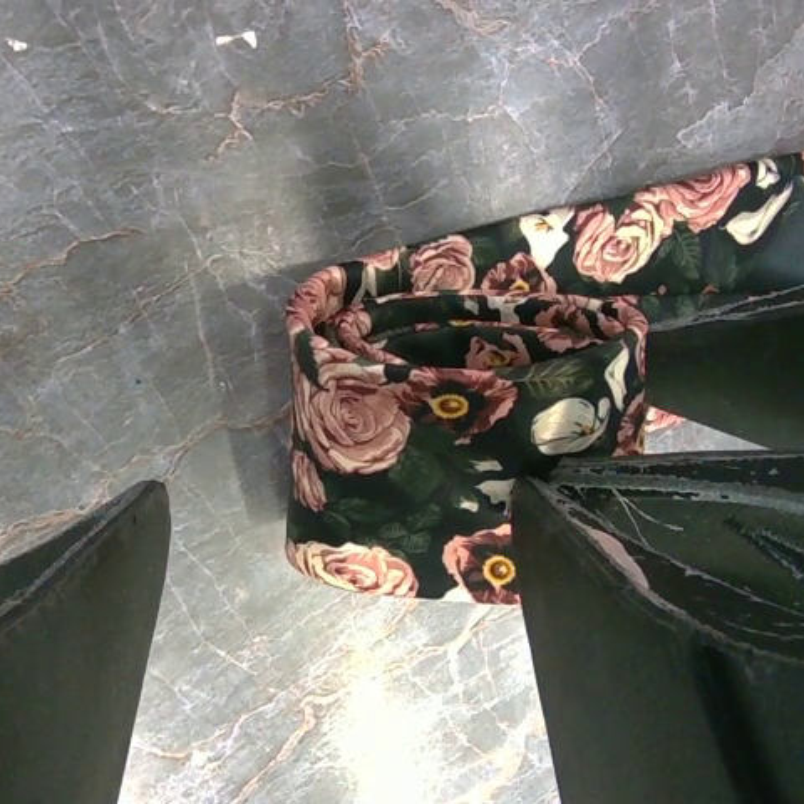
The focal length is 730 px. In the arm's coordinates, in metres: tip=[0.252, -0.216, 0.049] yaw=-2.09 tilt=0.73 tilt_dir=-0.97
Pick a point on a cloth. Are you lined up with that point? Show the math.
Cloth: pixel (469, 334)
Going straight down, the gripper lands at: (335, 493)
Gap right in the picture ≈ 0.035 m
Gap up in the picture ≈ 0.030 m
Picture right, in the arm's axes = (cos(yaw), sin(yaw)) = (cos(-2.09), sin(-2.09)) = (-0.496, -0.868)
Picture up, in the arm's axes = (-sin(yaw), cos(yaw)) = (0.868, -0.496)
Move = gap right × picture right + gap up × picture up = 0.035 × (-0.496, -0.868) + 0.030 × (0.868, -0.496) = (0.009, -0.045) m
New position = tip + move = (0.252, -0.216) + (0.009, -0.045) = (0.261, -0.261) m
Distance to move = √(0.009² + (-0.045)²) = 0.046 m
Lined up (within 0.02 m)? 0.046 ≥ 0.02, so no
